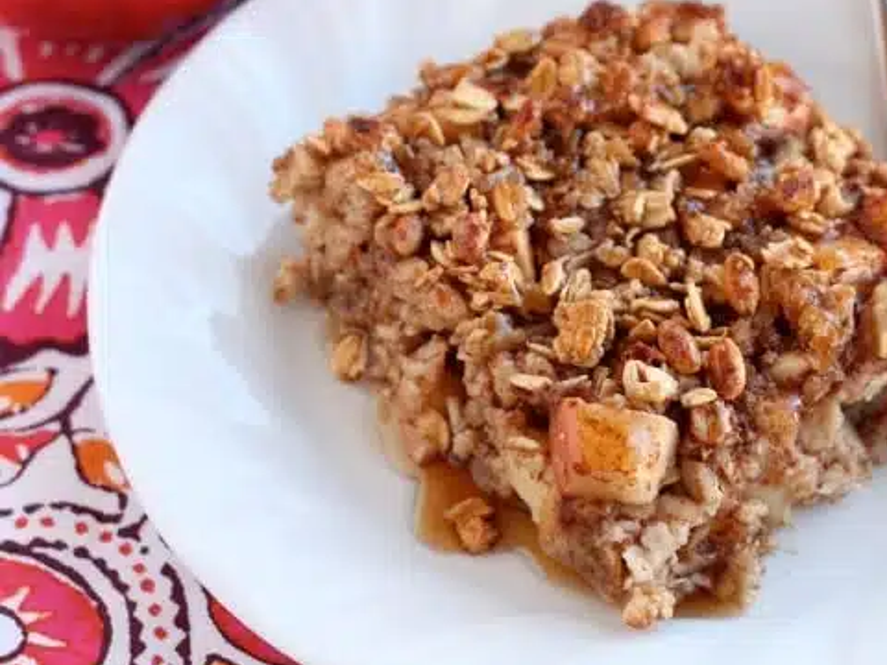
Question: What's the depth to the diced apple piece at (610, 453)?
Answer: 476 millimetres, roughly.

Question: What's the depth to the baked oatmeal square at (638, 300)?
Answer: 503 millimetres, roughly.

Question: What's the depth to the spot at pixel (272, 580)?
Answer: 488 millimetres, roughly.

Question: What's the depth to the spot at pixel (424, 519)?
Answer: 502 millimetres, roughly.

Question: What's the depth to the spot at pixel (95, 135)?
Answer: 582 millimetres, roughly.

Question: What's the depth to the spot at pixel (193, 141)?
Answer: 549 millimetres, roughly.

